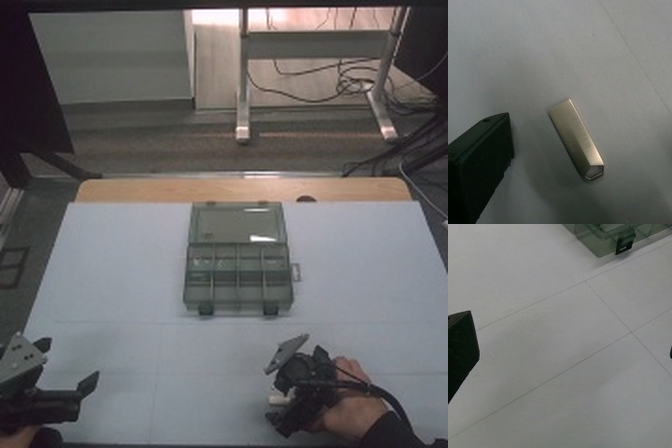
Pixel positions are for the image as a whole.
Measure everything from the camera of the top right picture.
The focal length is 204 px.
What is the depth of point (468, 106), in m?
0.102
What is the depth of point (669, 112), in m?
0.100
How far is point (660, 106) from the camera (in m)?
0.100
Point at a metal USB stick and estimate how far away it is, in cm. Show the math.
Pixel: (576, 138)
Edge pixels: (558, 104), (597, 179)
Size in pixels = sqrt((597 - 558)^2 + (179 - 104)^2) = 85 px
Actual size ≈ 4.0 cm
Depth = focal length * actual size / size in pixels = 204 * 4.0 / 85 = 9.6 cm
